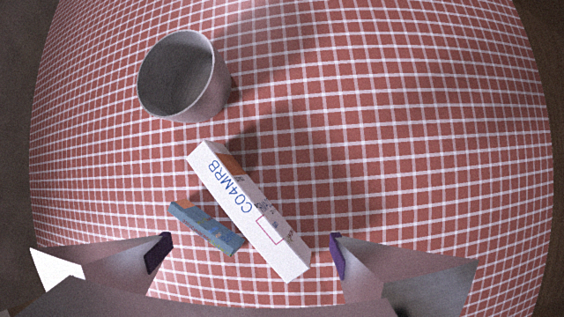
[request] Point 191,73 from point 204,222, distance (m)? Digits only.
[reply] 0.13
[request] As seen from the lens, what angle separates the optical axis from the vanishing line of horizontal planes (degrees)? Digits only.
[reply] 81
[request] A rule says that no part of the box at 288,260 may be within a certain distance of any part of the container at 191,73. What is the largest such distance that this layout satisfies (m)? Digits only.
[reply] 0.02
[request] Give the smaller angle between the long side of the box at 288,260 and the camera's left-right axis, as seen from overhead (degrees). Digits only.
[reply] 49
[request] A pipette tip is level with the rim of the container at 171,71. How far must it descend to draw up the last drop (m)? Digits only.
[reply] 0.04
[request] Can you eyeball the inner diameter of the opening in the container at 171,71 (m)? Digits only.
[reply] 0.07
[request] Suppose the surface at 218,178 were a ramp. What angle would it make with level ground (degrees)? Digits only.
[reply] 0
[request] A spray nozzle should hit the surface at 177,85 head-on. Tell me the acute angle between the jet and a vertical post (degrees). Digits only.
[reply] 2
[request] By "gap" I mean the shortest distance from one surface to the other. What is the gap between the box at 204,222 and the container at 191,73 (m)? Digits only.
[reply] 0.06
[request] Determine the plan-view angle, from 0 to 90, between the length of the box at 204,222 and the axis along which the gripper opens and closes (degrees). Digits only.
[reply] 32
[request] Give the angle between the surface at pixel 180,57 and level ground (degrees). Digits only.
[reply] 82
